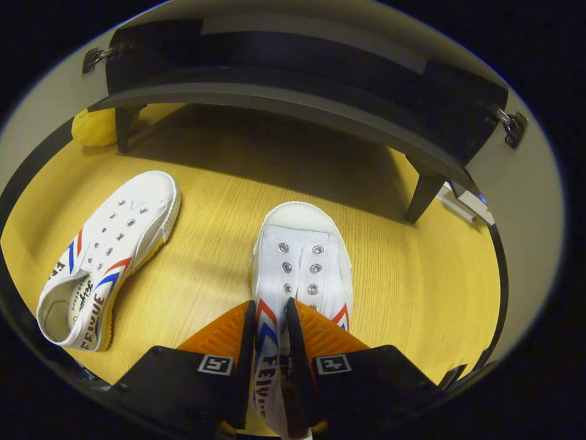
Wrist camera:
1. Find the distance between the point at 248,194 and the camera. Roughly is fine.
21 cm
2. Estimate how far from the lens the point at 284,234 is. Roughly is fine.
15 cm
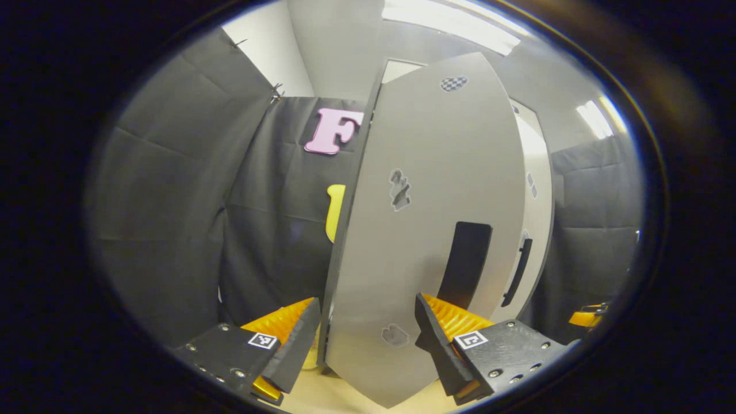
3. Find the distance between the point at 249,293 and the camera. Roughly is fine.
80 cm
4. Estimate how far from the lens the point at 336,131 is. Roughly is fine.
101 cm
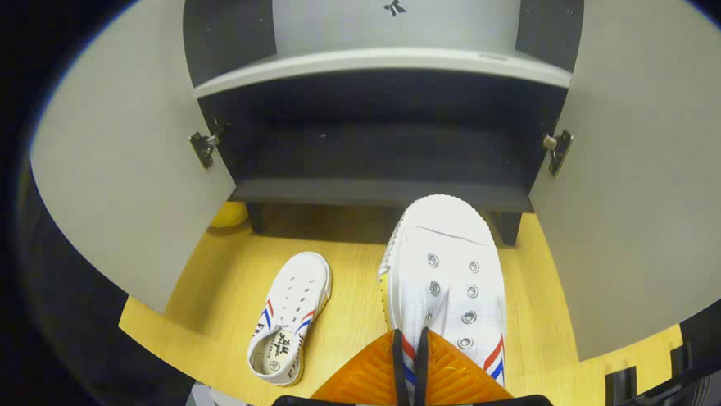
5. Find the distance between the point at 312,112 and the camera. Roughly is fine.
54 cm
6. Estimate how far from the lens the point at 465,109 is. Roughly is fine.
47 cm
